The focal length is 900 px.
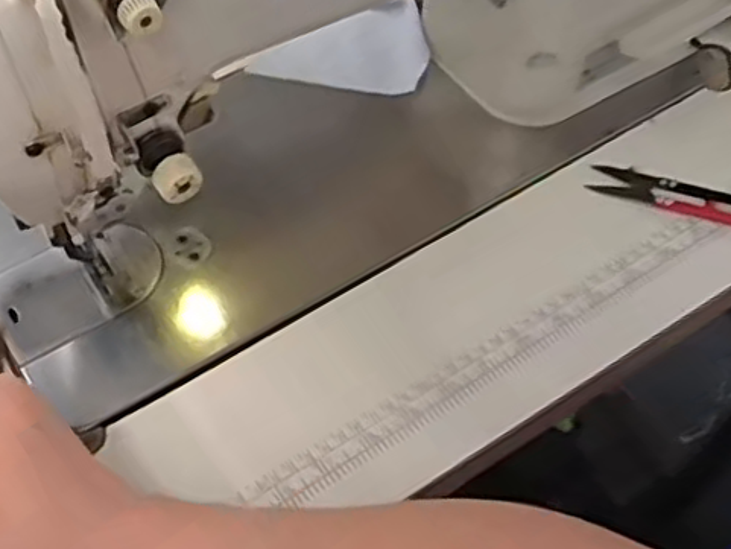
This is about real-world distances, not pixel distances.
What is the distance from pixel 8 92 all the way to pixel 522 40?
0.308m

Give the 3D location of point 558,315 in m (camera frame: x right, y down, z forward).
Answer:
(0.103, 0.022, 0.502)

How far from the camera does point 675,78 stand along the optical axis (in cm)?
59.6

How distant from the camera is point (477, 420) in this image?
458 millimetres

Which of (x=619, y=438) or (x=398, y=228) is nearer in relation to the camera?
(x=398, y=228)

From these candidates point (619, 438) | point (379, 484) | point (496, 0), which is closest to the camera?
point (379, 484)

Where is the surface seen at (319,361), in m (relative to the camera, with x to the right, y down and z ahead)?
(-0.024, 0.046, 0.474)

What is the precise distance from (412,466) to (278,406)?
0.242ft

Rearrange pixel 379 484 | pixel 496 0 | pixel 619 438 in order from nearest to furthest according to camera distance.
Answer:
pixel 379 484 → pixel 496 0 → pixel 619 438

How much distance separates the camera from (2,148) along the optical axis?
0.345 metres

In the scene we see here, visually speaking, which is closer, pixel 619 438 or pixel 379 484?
pixel 379 484

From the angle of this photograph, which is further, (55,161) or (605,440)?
(605,440)

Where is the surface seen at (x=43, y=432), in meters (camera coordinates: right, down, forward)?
(-0.100, 0.049, 0.269)

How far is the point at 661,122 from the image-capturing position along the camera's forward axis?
1.918 feet

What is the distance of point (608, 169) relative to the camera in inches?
21.68

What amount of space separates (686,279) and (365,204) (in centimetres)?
21.2

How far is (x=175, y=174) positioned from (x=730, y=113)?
1.255ft

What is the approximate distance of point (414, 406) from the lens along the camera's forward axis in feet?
1.535

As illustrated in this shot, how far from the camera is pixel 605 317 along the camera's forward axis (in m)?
0.506

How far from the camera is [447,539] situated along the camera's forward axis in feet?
1.106

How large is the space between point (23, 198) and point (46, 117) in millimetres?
49

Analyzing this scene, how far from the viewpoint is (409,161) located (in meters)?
0.630

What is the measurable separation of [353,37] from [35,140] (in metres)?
0.307
